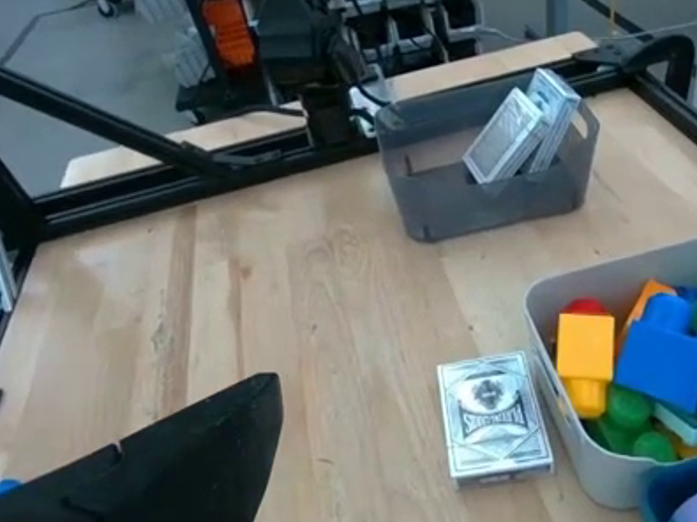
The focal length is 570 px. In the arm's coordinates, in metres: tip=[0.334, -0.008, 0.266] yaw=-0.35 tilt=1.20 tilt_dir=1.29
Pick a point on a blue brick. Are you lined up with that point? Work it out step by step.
Blue brick: at (667, 357)
Spot straight below the gripper: below the image
Error right in the image ≈ 0.089 m
Error up in the image ≈ 0.143 m
Image right, in the arm's axes = (cos(yaw), sin(yaw)) = (cos(-0.35), sin(-0.35)) = (0.939, -0.343)
Image up, in the arm's axes = (-sin(yaw), cos(yaw)) = (0.343, 0.939)
Move = error right × image right + error up × image up = 0.089 × (0.939, -0.343) + 0.143 × (0.343, 0.939) = (0.133, 0.104) m
Target = tip + move = (0.334, -0.008) + (0.133, 0.104) = (0.467, 0.096) m
Length of the move = √(0.133² + 0.104²) = 0.169 m
Lined up (within 0.02 m)? 0.169 ≥ 0.02, so no
